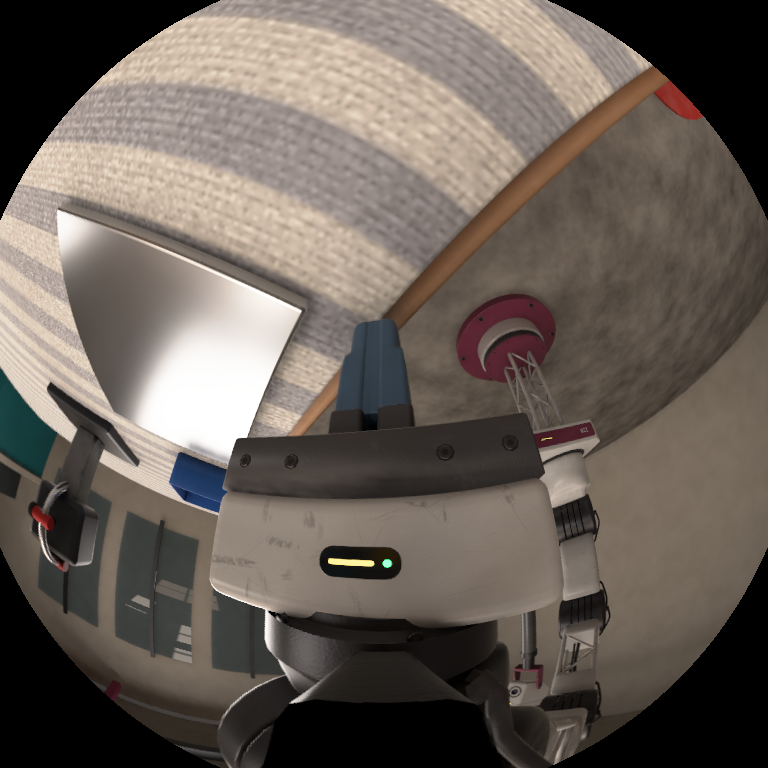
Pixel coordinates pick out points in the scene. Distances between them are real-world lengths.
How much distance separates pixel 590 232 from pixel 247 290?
128.6cm

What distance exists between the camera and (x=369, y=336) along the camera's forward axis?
108 millimetres

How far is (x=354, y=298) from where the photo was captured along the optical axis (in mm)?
128

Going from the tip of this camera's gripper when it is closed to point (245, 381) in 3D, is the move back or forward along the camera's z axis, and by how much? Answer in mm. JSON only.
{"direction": "forward", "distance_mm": 31}

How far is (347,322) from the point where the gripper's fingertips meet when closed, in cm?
2.8

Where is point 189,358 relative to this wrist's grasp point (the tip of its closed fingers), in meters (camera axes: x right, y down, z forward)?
(-0.137, 0.000, 0.011)

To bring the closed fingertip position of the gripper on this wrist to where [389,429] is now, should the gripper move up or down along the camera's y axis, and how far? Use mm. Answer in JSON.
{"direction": "down", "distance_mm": 31}

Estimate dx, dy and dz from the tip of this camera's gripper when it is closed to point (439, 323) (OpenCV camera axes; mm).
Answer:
(261, -265, 1004)

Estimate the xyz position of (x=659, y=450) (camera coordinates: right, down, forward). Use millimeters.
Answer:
(3666, 885, 1793)

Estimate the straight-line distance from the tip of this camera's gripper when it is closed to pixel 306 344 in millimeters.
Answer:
53

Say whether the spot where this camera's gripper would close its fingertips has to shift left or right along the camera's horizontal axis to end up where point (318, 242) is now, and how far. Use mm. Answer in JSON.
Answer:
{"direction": "left", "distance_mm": 29}

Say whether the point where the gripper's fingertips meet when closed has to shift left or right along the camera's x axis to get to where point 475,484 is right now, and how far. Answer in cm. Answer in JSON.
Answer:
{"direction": "right", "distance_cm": 2.3}

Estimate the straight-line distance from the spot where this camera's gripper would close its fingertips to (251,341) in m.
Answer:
0.077

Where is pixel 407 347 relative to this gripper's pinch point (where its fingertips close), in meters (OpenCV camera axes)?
(0.119, -0.165, 1.122)

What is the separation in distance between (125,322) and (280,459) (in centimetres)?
17.5

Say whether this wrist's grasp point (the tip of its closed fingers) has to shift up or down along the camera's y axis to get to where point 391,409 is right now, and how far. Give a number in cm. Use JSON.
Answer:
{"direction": "down", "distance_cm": 2.6}

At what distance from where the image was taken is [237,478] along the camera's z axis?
0.066 m

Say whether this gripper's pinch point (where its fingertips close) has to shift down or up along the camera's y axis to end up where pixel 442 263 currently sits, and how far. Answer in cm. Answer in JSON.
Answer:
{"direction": "up", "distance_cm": 4.5}

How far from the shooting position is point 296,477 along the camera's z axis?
6.4 cm

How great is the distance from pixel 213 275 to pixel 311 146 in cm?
7.7
